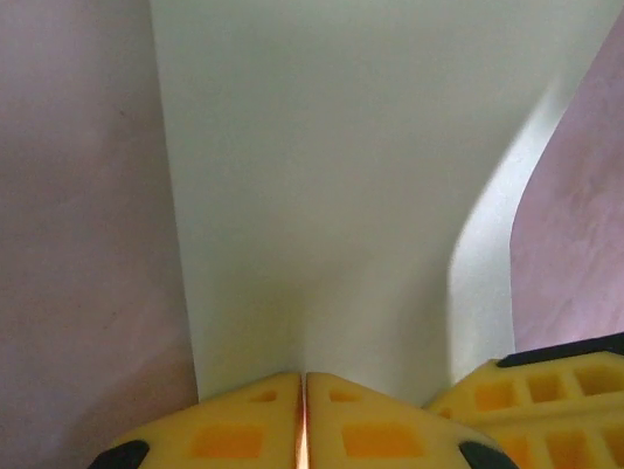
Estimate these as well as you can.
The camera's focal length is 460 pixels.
What's the depth of the spot at pixel (300, 81) in this frame in cm?
8.0 cm

Can you tell me which is farther away, the spot at pixel (145, 254) or the spot at pixel (374, 109)?
the spot at pixel (374, 109)

Range to the spot at pixel (57, 285) in cm?
6.3 cm

which one closer to camera, the spot at pixel (59, 172) or the spot at pixel (604, 280)?
the spot at pixel (59, 172)

Please determine how far apart the spot at pixel (57, 285) and the spot at pixel (300, 81) are. I need it in cm.
5.1 cm

What's the distance from my viewpoint to the spot at pixel (177, 218) in cm?
7.2 cm

